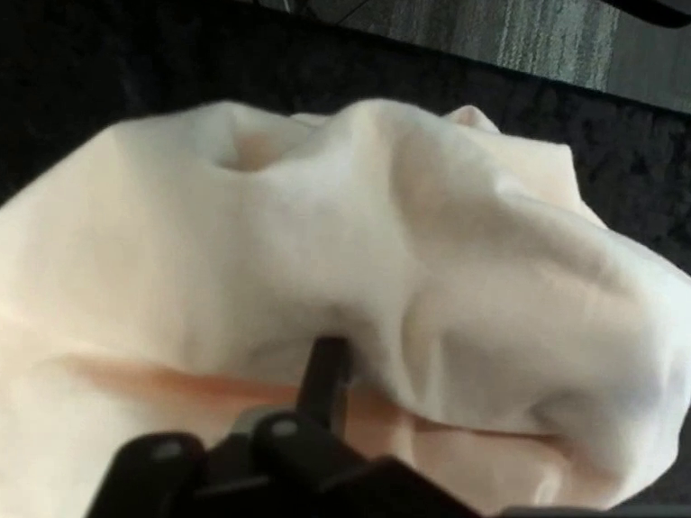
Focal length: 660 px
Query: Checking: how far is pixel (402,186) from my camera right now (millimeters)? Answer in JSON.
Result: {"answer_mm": 155}
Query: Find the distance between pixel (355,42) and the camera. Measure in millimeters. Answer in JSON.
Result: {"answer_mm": 234}
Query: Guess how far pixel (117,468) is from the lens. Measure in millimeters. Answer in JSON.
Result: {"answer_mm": 106}
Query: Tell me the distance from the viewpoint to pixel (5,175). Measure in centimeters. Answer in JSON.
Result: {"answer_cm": 21.1}
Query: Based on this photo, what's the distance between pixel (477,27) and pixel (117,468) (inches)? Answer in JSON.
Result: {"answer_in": 49.2}
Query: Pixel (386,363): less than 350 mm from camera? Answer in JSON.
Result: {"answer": true}
